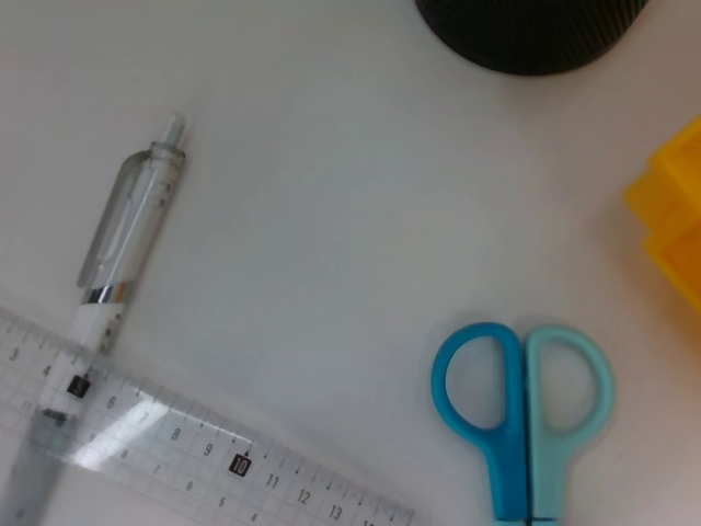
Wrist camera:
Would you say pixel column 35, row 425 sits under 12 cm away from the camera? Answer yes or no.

no

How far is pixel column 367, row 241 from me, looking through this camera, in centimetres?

20.4 cm

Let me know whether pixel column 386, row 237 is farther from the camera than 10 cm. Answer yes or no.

yes

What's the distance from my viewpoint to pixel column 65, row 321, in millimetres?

198 mm

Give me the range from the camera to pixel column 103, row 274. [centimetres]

19.5 cm

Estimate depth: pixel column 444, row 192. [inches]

8.2 in

